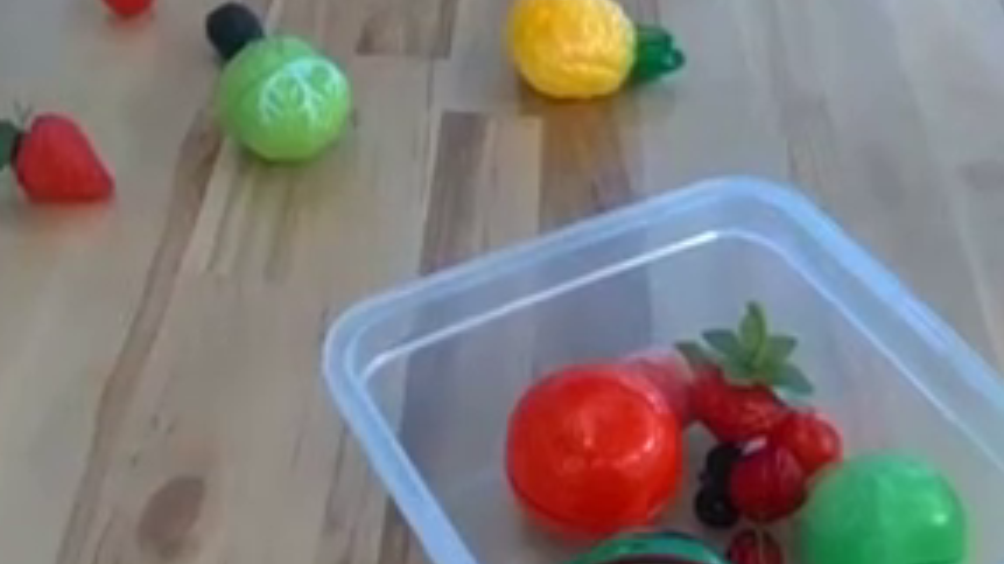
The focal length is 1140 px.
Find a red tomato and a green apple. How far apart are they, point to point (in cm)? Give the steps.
Red tomato: at (592, 453), depth ≈ 35.0 cm
Green apple: at (893, 530), depth ≈ 33.9 cm
Gap in the image plane ≈ 9.3 cm
Depth gap = 35.0 - 33.9 = 1.1 cm
Distance = √(gap in the image plane² + depth gap²) = √(9.3² + 1.1²) = 9.4 cm
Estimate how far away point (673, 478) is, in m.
0.366
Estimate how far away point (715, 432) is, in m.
0.383
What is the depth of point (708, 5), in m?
0.635
